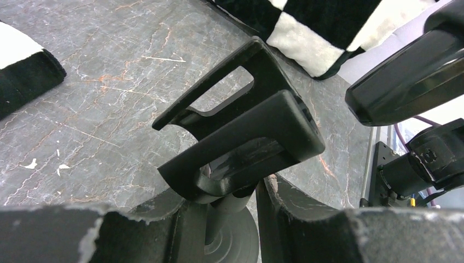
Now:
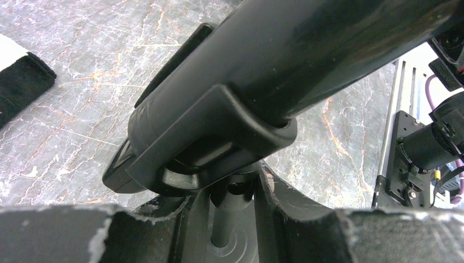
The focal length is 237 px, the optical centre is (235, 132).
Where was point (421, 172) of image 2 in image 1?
[399, 198]
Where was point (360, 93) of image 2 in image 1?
[345, 123]
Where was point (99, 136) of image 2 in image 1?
[102, 135]
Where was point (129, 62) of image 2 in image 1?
[136, 71]
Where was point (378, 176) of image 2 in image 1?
[362, 199]
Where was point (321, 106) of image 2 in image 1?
hidden
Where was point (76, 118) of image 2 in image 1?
[81, 116]
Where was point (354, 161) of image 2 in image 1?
[340, 183]
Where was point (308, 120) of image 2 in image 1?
hidden
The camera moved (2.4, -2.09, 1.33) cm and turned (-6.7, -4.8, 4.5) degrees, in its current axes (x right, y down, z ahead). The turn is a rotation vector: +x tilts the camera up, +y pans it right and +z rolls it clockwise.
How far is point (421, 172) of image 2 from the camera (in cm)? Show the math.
In image 1: (399, 198)
Lens distortion: small
With the camera's turn undone = (399, 198) rotated by (6.7, 4.8, -4.5) degrees = (430, 158)
Parallax in y = 158 - 172 = -14 px
Pixels from centre = 158 - 132 = 26 px
Depth = (focal length * move down - pixels from centre * move ahead) / parallax = (237 * (-2.09) - 26 * 1.33) / (-14) = (-495.33 - 34.58) / (-14) = -529.91 / (-14) = 37.9 cm
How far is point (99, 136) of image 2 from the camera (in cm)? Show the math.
In image 1: (102, 135)
Lens distortion: small
With the camera's turn undone = (102, 135) rotated by (6.7, 4.8, -4.5) degrees = (126, 117)
Parallax in x = 126 - 99 = 27 px
Pixels from centre = 126 - 235 = -109 px
Depth = (focal length * move right - pixels from centre * move ahead) / parallax = (237 * 2.4 - (-109) * 1.33) / 27 = (568.8 - (-144.97)) / 27 = 713.77 / 27 = 26.4 cm
